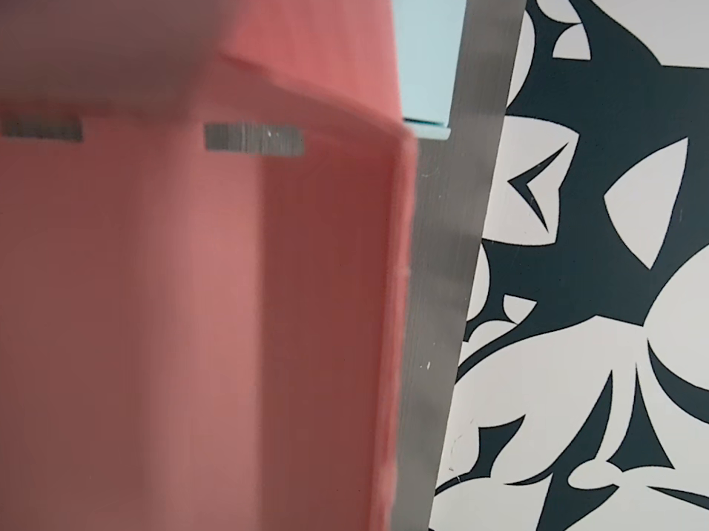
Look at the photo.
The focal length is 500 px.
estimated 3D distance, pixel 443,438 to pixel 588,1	447 mm
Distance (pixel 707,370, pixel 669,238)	133 mm
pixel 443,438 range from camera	560 mm
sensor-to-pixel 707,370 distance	485 mm
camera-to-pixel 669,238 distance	489 mm
